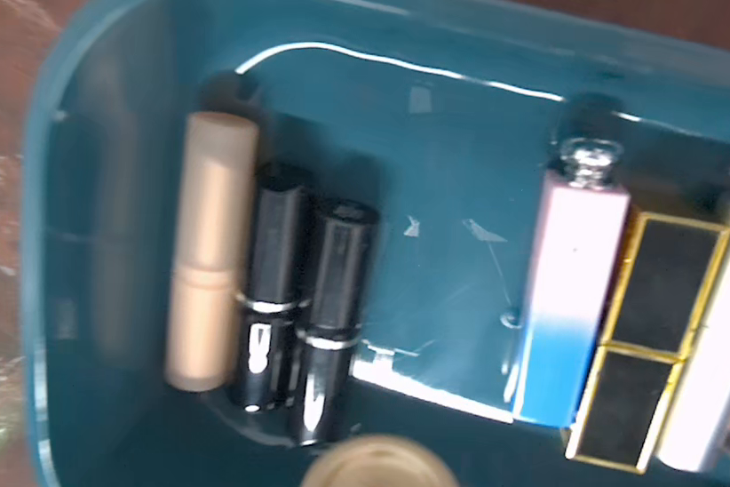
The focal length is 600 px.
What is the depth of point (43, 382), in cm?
15.3
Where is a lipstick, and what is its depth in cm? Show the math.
Position in the image: (328, 333)
Endpoints: (308, 444), (351, 201)
Size in the image = √((351 - 308)² + (444 - 201)²) = 247 px
True size ≈ 7.9 cm
Depth = focal length · true size / size in the image = 600 · 7.9 / 247 = 19.2 cm
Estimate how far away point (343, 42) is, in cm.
17.1
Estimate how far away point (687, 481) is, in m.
0.202
